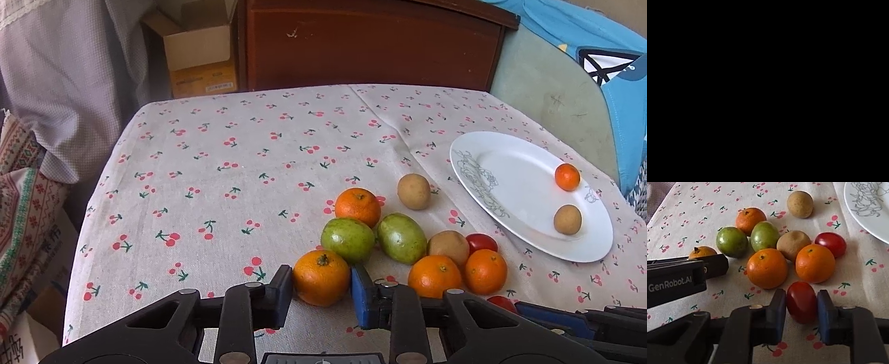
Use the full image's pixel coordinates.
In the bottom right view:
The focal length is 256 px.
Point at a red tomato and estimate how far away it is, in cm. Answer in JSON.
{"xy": [802, 302], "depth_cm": 13.5}
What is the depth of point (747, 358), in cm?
6.2
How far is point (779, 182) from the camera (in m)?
0.330
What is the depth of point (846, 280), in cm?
18.5
